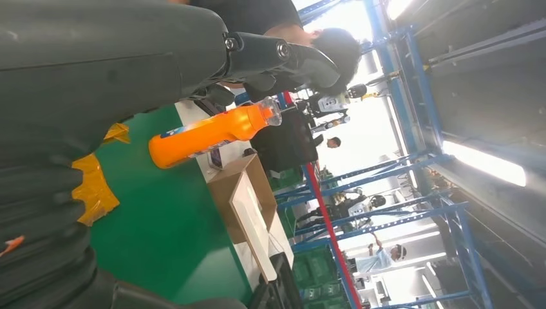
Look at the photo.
**Question:** If I'm looking through this camera, how far away is pixel x=239, y=125, in cm? Answer in JSON.
**Answer:** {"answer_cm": 57.6}

**Question:** I want to know how far pixel x=212, y=137 is from the camera. (in cm) Answer in JSON.
**Answer:** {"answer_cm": 58.8}

**Question:** How far from pixel x=239, y=125 is pixel x=212, y=137, in cm? Answer in JSON.
**Answer:** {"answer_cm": 6.5}

